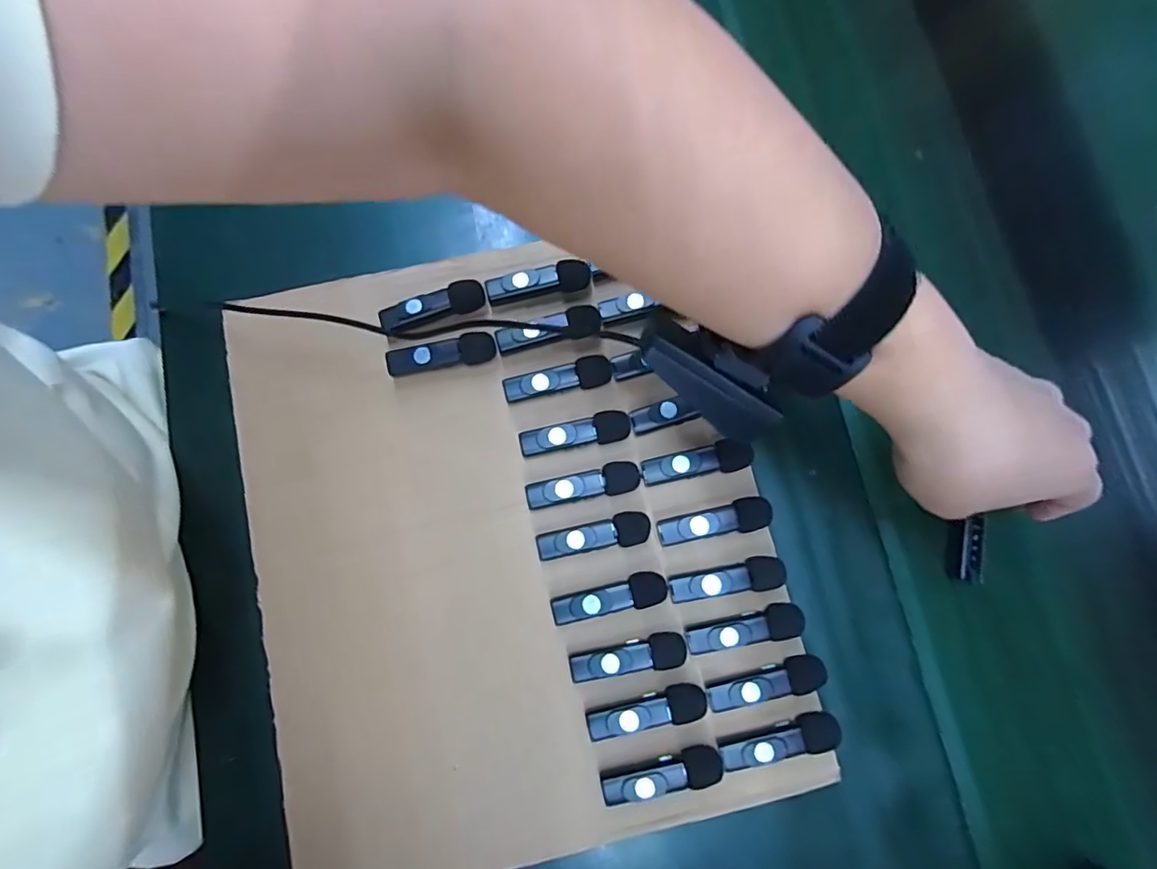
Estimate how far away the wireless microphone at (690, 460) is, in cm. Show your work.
Edges: (641, 470), (753, 452)
Physical size parallel to the image plane ≈ 6.7 cm
Size in the image = √((753 - 641)² + (470 - 452)²) = 113 px
Focal length ≈ 550 px
Depth = focal length · physical size / size in the image = 550 · 6.7 / 113 = 32.6 cm
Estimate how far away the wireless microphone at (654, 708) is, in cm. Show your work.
Edges: (587, 725), (706, 698)
Physical size parallel to the image plane ≈ 6.6 cm
Size in the image = √((706 - 587)² + (725 - 698)²) = 122 px
Depth = focal length · physical size / size in the image = 550 · 6.6 / 122 = 29.8 cm
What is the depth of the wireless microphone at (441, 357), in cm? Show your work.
Edges: (385, 362), (496, 345)
Physical size parallel to the image plane ≈ 6.8 cm
Size in the image = √((496 - 385)² + (362 - 345)²) = 112 px
Depth = focal length · physical size / size in the image = 550 · 6.8 / 112 = 33.4 cm
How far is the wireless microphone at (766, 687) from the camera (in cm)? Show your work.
Edges: (707, 698), (825, 668)
Physical size parallel to the image plane ≈ 6.6 cm
Size in the image = √((825 - 707)² + (698 - 668)²) = 122 px
Depth = focal length · physical size / size in the image = 550 · 6.6 / 122 = 29.8 cm
